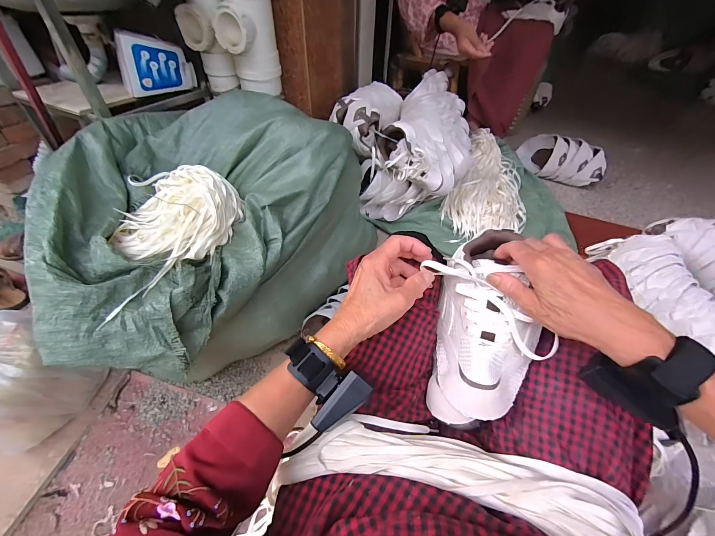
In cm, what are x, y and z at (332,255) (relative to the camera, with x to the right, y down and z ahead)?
(-6.2, -3.0, 77.1)

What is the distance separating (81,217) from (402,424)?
27.11 inches

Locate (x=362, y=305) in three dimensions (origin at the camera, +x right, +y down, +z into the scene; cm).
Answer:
(0.6, 4.0, 32.6)

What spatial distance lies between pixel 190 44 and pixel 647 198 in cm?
151.4

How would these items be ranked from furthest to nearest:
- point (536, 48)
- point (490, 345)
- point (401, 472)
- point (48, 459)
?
point (536, 48) → point (48, 459) → point (490, 345) → point (401, 472)

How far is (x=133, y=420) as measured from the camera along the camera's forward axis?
2.317ft

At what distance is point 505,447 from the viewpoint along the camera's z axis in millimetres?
346

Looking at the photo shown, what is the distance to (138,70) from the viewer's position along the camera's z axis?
0.800m

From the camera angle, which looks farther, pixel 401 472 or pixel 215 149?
pixel 215 149

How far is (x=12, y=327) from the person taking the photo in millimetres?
587

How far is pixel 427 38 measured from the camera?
0.990 metres

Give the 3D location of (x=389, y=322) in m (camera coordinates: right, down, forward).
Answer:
(0.034, 0.059, 0.330)

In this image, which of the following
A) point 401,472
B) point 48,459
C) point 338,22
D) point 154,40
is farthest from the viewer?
point 338,22

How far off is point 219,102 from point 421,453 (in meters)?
0.847

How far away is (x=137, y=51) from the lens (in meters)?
0.782

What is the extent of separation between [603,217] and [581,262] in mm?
953

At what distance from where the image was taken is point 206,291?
1.840ft

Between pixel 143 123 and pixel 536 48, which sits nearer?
pixel 143 123

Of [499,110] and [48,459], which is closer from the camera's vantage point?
[48,459]

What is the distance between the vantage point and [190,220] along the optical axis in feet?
1.976

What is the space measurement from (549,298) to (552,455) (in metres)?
0.171

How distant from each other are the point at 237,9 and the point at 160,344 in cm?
71.6

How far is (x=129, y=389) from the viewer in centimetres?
75.0
